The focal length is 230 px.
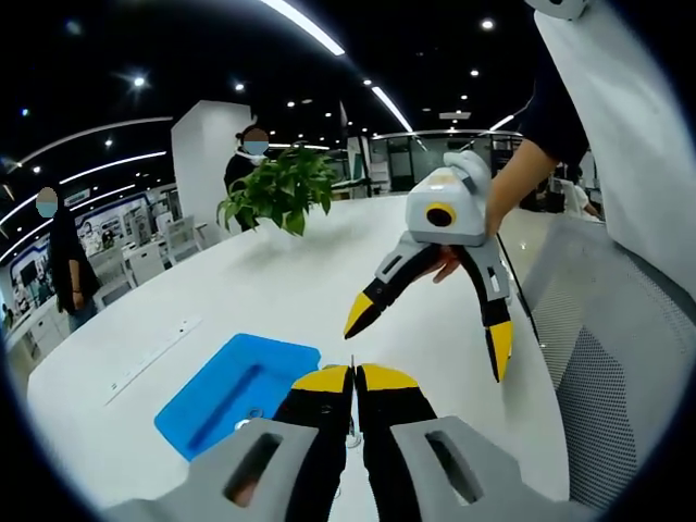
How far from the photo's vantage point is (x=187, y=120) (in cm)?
232.7

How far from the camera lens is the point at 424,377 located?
224 millimetres

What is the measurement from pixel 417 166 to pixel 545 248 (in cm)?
586.2

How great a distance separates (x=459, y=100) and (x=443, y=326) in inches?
219.13

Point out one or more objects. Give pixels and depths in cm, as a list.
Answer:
- potted plant [276,189]: 60.7 cm

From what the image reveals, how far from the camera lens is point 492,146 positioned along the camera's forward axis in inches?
182.72

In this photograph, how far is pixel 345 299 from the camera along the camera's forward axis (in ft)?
1.34

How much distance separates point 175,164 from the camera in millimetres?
2666

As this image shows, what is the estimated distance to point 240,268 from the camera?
650 mm

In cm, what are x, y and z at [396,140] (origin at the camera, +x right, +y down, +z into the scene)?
(112.9, -315.0, 532.7)

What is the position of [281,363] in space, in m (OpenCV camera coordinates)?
(-0.086, 0.122, 0.246)

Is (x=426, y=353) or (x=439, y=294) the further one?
(x=439, y=294)

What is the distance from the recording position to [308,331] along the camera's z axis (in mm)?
335

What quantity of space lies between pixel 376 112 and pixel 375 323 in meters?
5.44

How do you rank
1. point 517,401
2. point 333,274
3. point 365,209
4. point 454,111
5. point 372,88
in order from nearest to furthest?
point 517,401, point 333,274, point 365,209, point 372,88, point 454,111

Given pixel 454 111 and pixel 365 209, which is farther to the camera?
pixel 454 111

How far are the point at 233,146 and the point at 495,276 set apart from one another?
3730 millimetres

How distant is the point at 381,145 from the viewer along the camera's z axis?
215.53 inches
